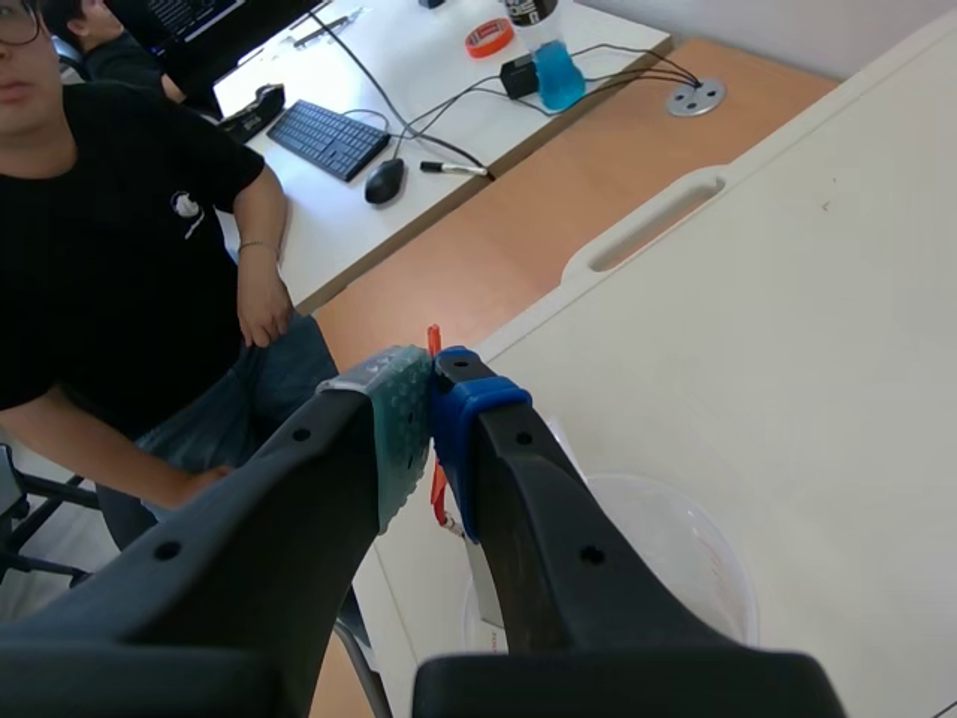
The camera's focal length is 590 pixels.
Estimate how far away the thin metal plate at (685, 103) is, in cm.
73.5
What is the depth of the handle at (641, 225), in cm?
38.8
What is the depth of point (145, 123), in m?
0.83
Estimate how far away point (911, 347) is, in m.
0.27
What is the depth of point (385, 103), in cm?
112.8
